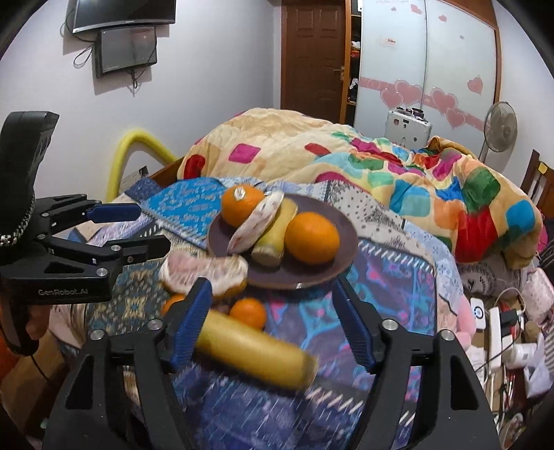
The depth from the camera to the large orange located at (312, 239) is 22 cm.
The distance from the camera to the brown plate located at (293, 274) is 23 cm.
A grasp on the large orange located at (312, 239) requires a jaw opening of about 6 cm.
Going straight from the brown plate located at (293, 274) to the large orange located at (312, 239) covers 4 cm.
